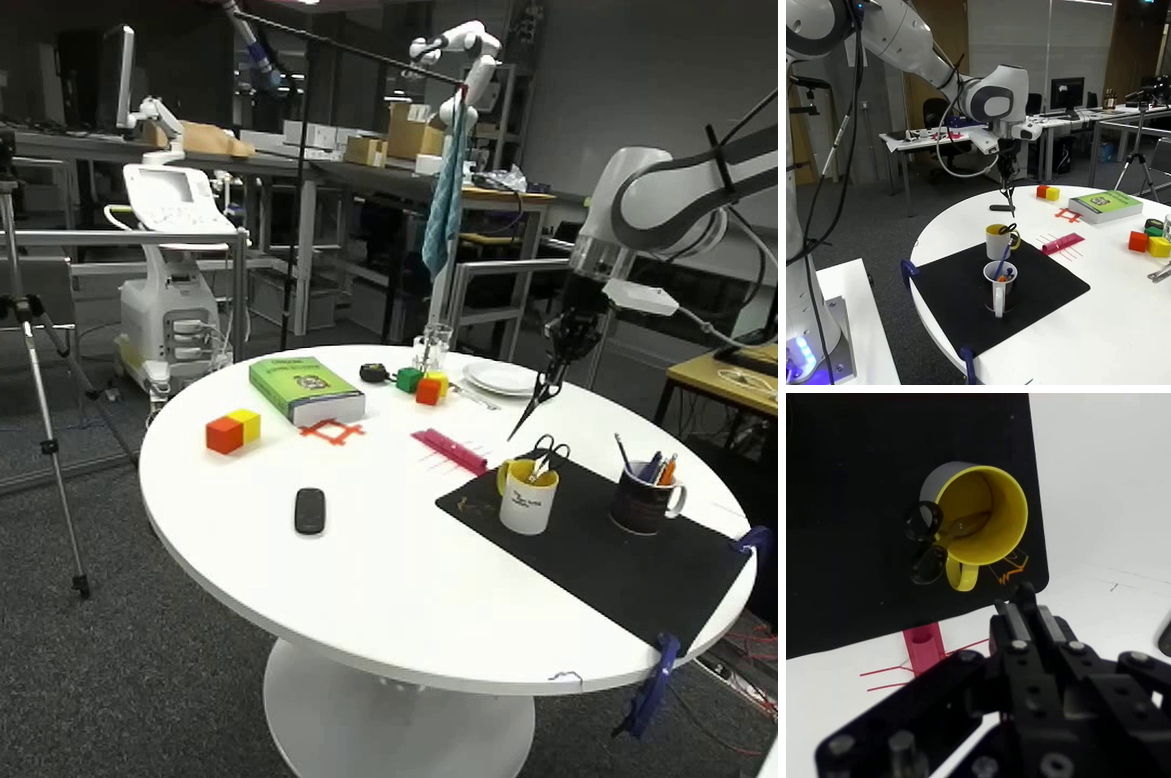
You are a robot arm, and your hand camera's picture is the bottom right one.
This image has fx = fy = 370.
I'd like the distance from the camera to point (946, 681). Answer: 107 millimeters.
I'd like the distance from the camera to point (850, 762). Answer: 76 millimeters.
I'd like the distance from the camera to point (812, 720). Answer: 455 millimeters.
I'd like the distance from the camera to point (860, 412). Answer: 340 millimeters.
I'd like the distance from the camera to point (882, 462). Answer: 360 millimeters.
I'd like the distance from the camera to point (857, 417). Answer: 341 millimeters.
